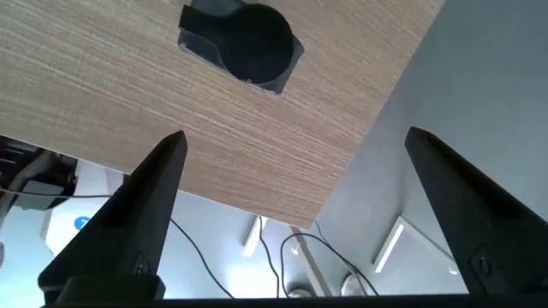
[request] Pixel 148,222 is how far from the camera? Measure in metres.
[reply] Around 0.087 meters.
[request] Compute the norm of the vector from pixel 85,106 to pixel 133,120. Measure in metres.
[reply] Around 0.037 meters.
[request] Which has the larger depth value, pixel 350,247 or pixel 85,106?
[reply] Pixel 350,247.
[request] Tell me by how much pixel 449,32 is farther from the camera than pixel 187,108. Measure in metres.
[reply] Around 0.755 meters.
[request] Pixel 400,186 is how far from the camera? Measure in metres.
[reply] Around 1.219 meters.
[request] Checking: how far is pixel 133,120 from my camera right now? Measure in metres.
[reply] Around 0.244 meters.
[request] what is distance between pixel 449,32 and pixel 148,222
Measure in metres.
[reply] Around 1.232 meters.
